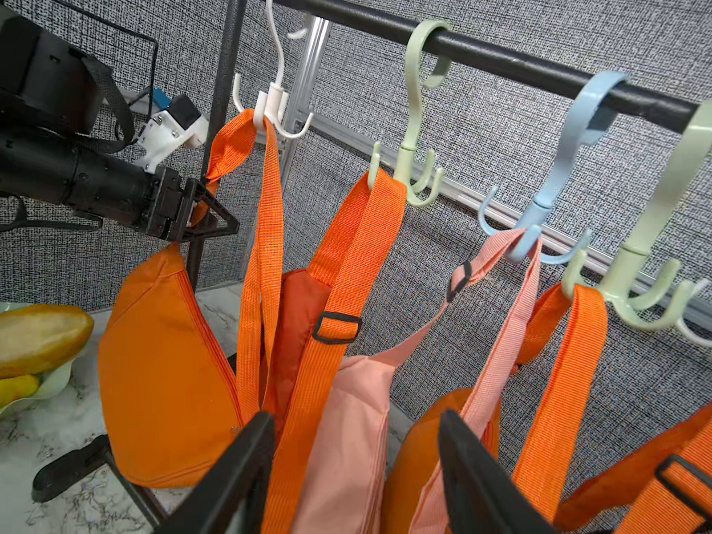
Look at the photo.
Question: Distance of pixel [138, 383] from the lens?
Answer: 387 millimetres

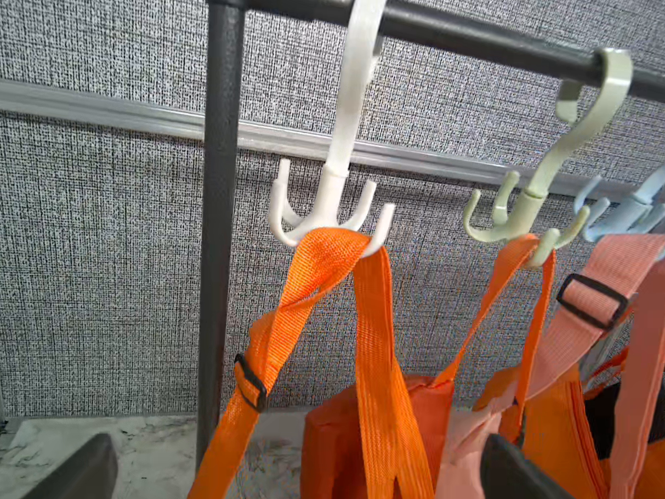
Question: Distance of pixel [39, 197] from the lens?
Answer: 453 millimetres

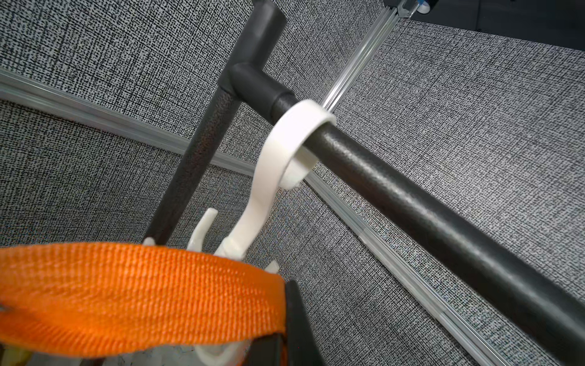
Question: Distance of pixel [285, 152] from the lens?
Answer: 87 millimetres

